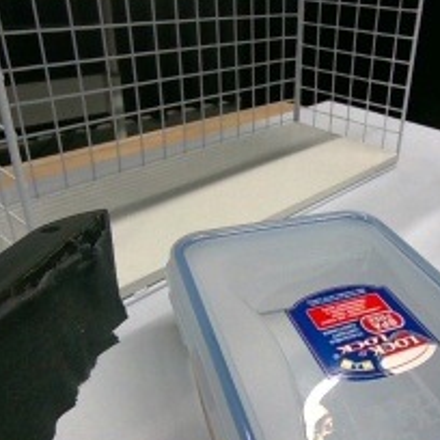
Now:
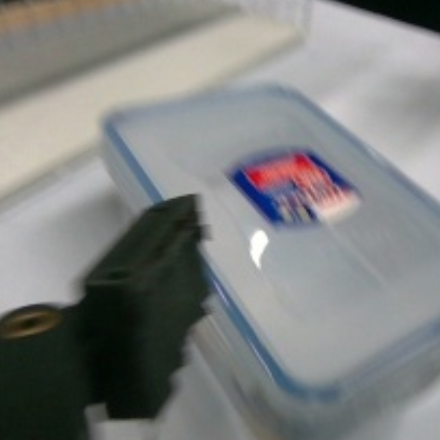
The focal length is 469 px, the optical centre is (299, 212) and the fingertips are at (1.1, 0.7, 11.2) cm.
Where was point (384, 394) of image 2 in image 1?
out of view
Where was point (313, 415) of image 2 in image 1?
out of view
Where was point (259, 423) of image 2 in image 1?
out of view
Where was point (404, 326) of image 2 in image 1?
out of view
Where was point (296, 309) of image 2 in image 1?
out of view
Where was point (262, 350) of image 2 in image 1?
out of view
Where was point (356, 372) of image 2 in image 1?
out of view
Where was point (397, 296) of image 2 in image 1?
out of view
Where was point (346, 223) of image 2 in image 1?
[419, 380]
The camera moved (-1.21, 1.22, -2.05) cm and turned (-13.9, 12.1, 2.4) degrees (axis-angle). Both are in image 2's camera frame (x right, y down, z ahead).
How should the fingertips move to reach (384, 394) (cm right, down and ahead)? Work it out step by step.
Match in image 1: out of view, so can't triangulate
Estimated depth ≈ 15.6 cm
Right of the camera = (x - centre x) × depth / focal length = (384 - 299) × 15.6 / 469 = 2.8 cm
Down from the camera = (y - centre y) × depth / focal length = (394 - 212) × 15.6 / 469 = 6.1 cm
From the fingertips = (right, down, depth) - fingertips = (2.8, 6.1, 15.6) - (1.1, 0.7, 11.2) = (1.7, 5.4, 4.4) cm
Between the fingers? no
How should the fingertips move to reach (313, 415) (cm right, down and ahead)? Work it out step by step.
Match in image 1: out of view, so can't triangulate
Estimated depth ≈ 13.7 cm
Right of the camera = (x - centre x) × depth / focal length = (313 - 299) × 13.7 / 469 = 0.4 cm
Down from the camera = (y - centre y) × depth / focal length = (415 - 212) × 13.7 / 469 = 5.9 cm
From the fingertips = (right, down, depth) - fingertips = (0.4, 5.9, 13.7) - (1.1, 0.7, 11.2) = (-0.7, 5.2, 2.5) cm
Between the fingers? no
